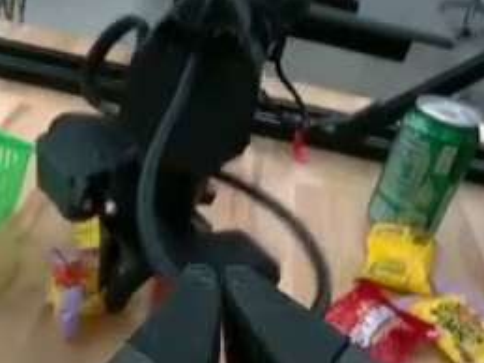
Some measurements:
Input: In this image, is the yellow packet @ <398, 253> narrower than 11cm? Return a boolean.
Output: true
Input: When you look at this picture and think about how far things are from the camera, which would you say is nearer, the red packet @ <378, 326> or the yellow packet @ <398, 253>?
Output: Of the red packet @ <378, 326> and the yellow packet @ <398, 253>, the shallower in depth is the red packet.
